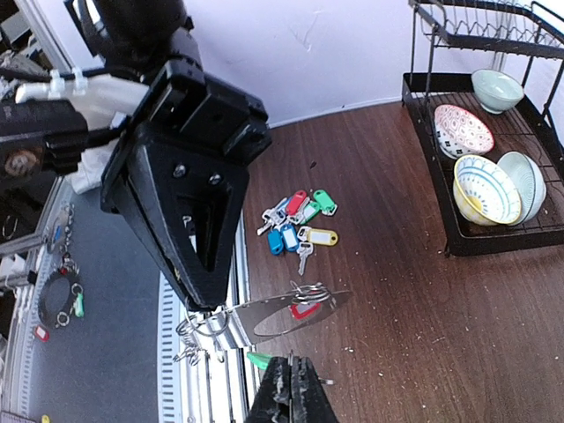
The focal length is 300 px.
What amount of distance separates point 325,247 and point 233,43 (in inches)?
17.31

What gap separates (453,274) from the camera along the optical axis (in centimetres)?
37.7

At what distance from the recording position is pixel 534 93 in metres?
0.48

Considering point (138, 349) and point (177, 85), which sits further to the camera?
point (138, 349)

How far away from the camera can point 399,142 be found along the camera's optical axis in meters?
0.54

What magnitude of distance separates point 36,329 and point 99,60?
0.58 meters

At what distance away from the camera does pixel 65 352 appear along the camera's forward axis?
0.40 m

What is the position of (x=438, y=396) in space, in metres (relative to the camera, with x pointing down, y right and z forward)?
(0.233, 0.190, 0.289)

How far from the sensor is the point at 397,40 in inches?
21.81

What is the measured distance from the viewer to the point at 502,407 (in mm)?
253

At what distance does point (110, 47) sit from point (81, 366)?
505mm

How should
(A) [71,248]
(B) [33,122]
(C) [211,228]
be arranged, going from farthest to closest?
1. (A) [71,248]
2. (C) [211,228]
3. (B) [33,122]

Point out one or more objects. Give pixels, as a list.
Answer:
- keyring (282, 315)

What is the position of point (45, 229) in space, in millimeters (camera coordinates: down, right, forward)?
(54, -623, 602)

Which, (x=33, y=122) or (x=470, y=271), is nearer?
(x=33, y=122)

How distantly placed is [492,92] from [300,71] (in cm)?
41.0

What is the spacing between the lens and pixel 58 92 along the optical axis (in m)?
0.10

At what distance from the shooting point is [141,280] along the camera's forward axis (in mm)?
465
